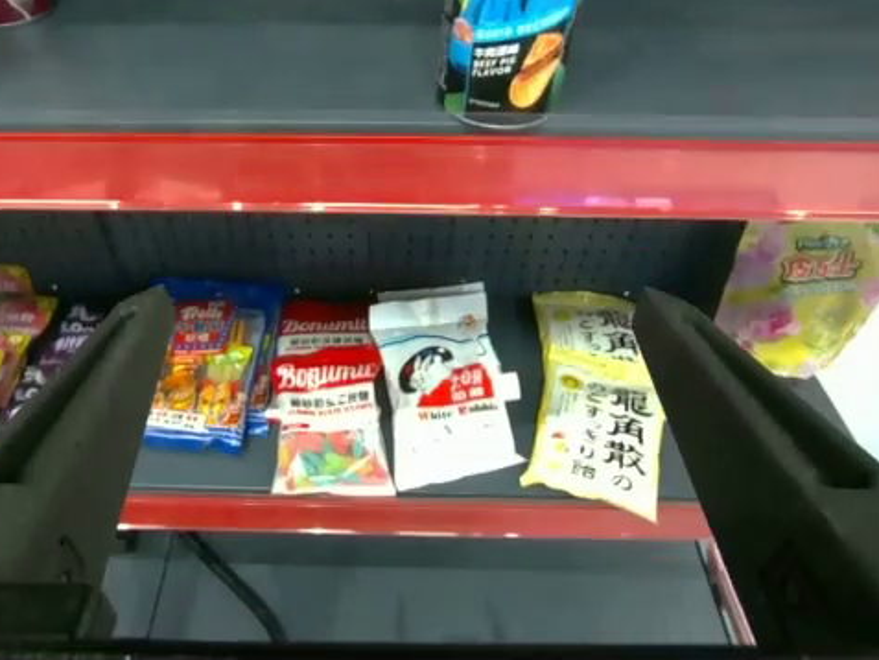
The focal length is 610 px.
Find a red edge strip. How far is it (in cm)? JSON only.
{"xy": [452, 174], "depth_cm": 31.7}
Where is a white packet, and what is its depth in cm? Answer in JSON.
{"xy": [448, 380], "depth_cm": 66.5}
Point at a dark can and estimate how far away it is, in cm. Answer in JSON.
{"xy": [505, 43], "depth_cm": 28.2}
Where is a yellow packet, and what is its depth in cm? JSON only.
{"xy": [599, 428], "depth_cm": 64.5}
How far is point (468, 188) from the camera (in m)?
0.320
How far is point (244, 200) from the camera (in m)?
0.325
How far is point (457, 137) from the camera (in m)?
0.313
